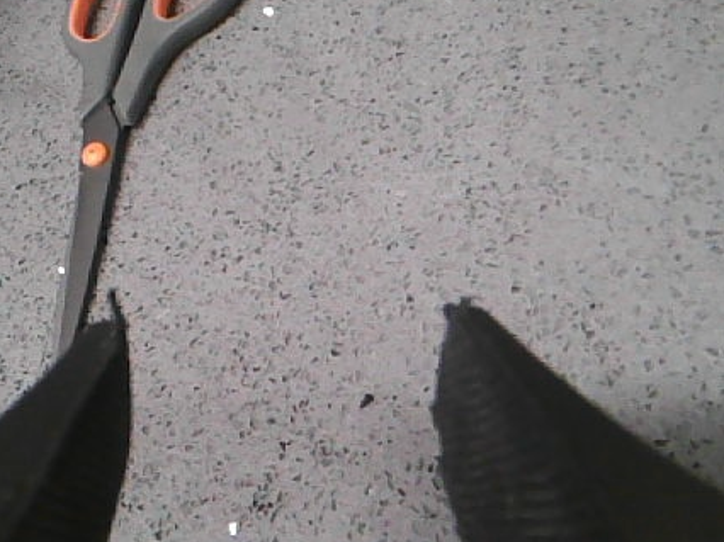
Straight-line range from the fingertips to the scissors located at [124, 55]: 24 centimetres.
